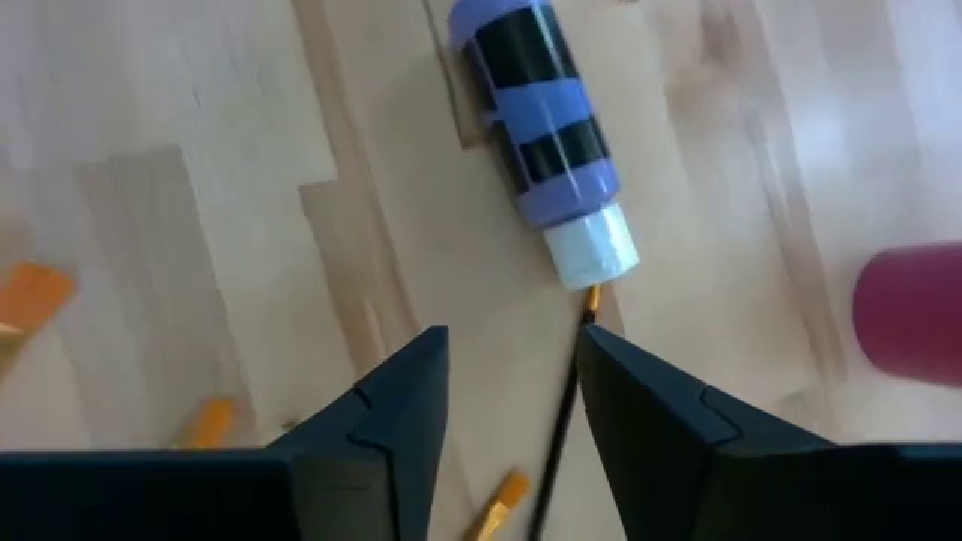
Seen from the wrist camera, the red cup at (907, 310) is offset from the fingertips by 16.1 centimetres right.
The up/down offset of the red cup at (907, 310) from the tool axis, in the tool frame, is 2.9 centimetres down.
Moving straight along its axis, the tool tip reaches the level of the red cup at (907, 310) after 8.0 centimetres.
